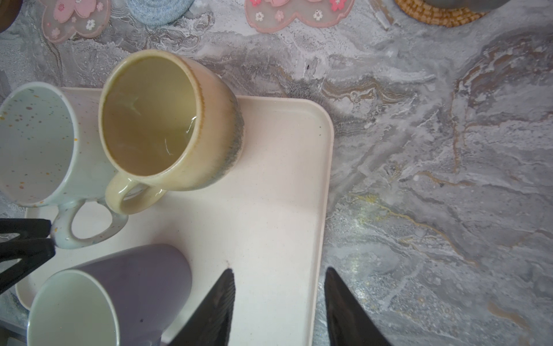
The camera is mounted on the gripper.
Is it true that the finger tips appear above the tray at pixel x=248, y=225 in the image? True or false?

False.

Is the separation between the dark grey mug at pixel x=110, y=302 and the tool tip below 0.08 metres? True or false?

false

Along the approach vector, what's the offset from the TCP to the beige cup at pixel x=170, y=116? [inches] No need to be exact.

The beige cup at pixel x=170, y=116 is 5 inches ahead.

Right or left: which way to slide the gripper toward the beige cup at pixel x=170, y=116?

The beige cup at pixel x=170, y=116? left.

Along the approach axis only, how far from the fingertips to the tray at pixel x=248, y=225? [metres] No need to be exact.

0.10 metres from the fingertips.

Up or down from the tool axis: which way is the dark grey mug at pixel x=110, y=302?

Go down.

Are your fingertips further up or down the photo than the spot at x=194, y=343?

In the photo, the fingertips appear further up.

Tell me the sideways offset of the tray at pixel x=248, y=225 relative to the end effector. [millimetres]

29 millimetres left.

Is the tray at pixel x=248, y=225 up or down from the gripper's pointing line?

It's down in the gripper's frame.

